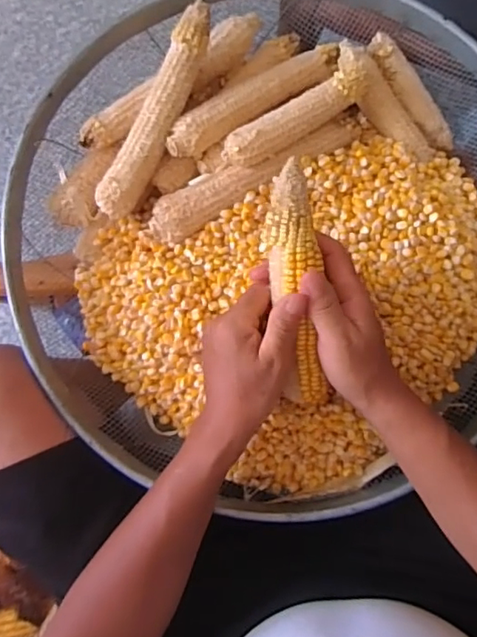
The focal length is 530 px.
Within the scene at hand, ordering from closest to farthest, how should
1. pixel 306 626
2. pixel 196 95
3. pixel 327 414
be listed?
pixel 306 626
pixel 327 414
pixel 196 95

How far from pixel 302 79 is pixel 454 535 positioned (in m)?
0.44

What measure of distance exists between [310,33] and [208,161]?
0.979ft

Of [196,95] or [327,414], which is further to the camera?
[196,95]

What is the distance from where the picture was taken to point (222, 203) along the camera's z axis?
0.50 metres

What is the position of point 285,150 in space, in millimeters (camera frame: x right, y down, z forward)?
(45, -159, 487)

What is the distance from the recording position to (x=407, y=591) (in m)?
0.47

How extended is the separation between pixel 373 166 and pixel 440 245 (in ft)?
0.33

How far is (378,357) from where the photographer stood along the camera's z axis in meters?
0.40

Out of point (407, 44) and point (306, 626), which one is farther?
point (407, 44)

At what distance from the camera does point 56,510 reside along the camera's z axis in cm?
44.9

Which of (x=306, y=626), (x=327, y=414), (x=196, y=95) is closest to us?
(x=306, y=626)

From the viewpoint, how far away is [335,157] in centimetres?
50.2

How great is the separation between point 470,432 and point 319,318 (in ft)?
0.65

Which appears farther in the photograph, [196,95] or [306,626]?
[196,95]

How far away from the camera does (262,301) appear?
1.381 ft

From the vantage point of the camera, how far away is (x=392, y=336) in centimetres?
48.9

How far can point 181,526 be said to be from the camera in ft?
1.36

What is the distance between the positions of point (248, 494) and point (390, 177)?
33.2 centimetres

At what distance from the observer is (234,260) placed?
513 millimetres

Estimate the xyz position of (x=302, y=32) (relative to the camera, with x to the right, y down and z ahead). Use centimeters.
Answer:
(8.4, -37.8, 67.3)

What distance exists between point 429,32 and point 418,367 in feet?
1.07

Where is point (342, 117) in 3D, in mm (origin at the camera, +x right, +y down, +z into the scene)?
(100, -194, 495)
